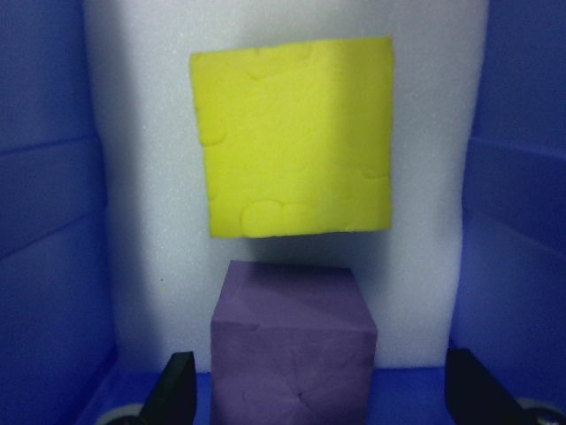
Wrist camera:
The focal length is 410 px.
Q: Judging by the image, how wide do you think the yellow block at (x=296, y=136) is? Roughly is fine.
A: About 6 cm
Q: How far does the camera sit from the purple block at (x=293, y=344)? Roughly is fine.
A: About 15 cm
Q: Please report the distance between the lens and the yellow block at (x=296, y=136). Roughly is fine.
A: About 13 cm
Q: How far do you reckon the yellow block at (x=296, y=136) is from the purple block at (x=293, y=344)? Roughly is fine.
A: About 7 cm
